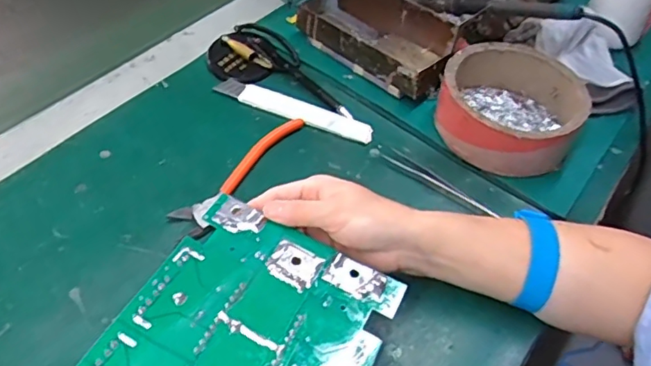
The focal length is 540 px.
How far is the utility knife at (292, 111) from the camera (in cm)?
50.5
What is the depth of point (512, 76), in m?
0.465
